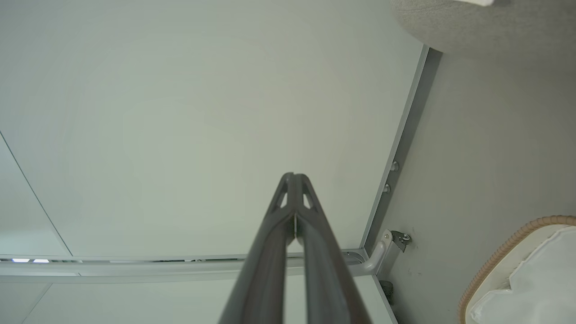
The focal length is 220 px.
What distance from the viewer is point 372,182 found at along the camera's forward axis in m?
0.787

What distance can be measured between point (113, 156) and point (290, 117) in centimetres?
53.9

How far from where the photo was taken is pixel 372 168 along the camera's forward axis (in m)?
0.757

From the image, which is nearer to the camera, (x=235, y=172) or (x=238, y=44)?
(x=238, y=44)

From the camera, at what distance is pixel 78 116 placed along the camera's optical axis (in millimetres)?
577

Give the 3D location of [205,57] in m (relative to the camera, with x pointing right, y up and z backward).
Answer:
(-0.206, 0.262, -0.550)

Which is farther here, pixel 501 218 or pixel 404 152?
pixel 404 152

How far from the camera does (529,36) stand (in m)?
0.158

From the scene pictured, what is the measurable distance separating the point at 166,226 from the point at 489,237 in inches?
37.14

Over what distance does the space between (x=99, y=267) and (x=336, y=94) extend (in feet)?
3.393

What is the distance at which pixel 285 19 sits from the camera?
1.730 feet

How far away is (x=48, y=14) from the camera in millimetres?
464

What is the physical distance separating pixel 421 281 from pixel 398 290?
14.9 cm

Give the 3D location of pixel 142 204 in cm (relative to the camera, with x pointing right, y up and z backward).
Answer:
(-49.0, -14.5, -73.5)

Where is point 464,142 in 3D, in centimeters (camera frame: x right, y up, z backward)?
(44.2, 4.7, -54.2)

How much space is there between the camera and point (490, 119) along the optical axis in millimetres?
475

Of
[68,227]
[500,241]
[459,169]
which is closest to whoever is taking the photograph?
[500,241]

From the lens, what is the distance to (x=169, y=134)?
63.1 cm

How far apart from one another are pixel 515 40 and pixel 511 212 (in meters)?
0.419

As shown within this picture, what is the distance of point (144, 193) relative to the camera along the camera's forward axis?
2.347 feet

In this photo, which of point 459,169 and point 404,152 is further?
point 404,152

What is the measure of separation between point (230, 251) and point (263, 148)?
1.552ft

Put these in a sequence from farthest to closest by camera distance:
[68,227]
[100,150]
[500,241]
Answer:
[68,227] → [100,150] → [500,241]
